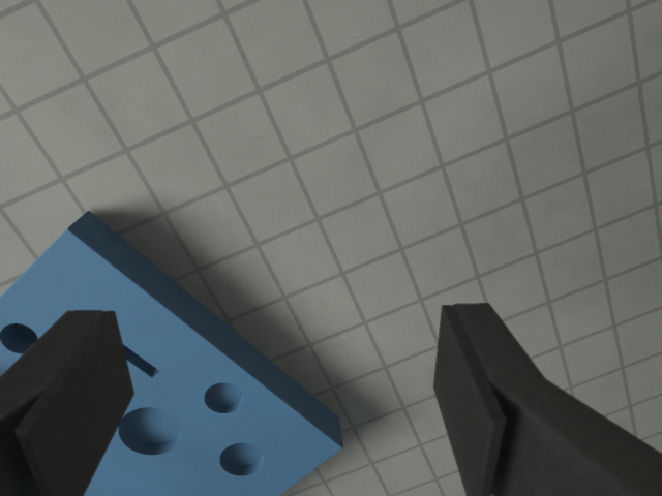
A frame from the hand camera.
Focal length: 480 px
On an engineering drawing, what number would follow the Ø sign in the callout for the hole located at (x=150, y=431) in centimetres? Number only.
2.5
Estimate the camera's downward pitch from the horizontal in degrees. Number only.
67
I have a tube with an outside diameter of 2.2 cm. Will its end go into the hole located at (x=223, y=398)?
No
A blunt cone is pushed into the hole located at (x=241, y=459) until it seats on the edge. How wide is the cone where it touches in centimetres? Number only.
1.9
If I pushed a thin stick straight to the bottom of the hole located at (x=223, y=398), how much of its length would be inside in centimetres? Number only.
0.5
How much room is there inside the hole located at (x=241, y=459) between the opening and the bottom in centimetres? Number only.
0.6
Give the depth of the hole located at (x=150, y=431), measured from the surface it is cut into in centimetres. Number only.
0.7
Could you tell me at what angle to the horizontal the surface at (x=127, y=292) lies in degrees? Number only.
0
